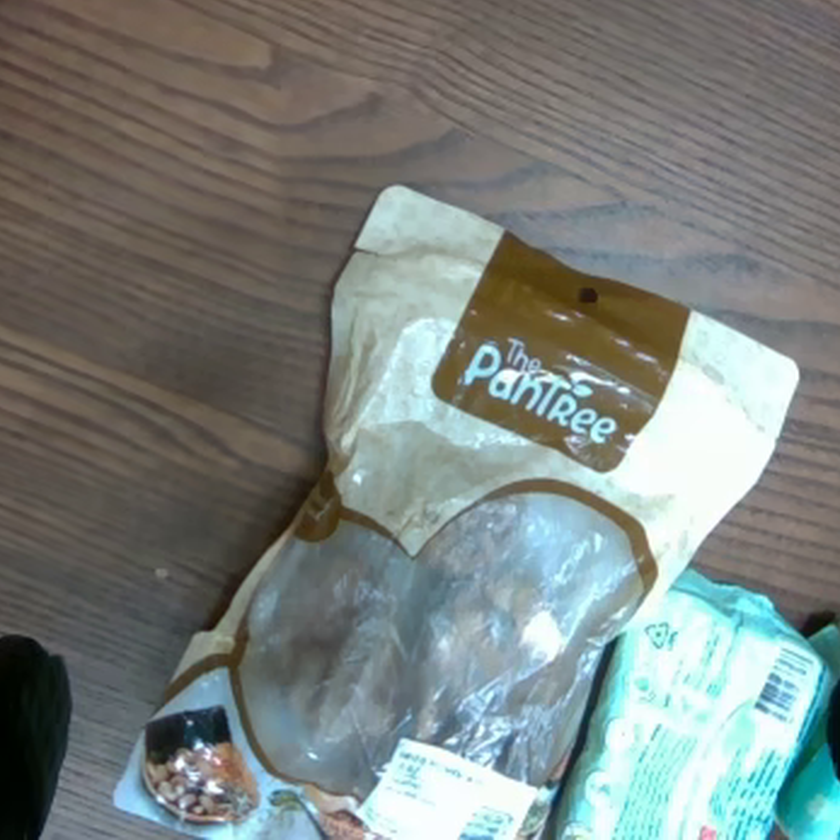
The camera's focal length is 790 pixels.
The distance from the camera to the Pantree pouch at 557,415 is 0.252m.
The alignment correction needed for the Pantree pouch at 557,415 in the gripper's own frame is 0.039m right and 0.041m down.
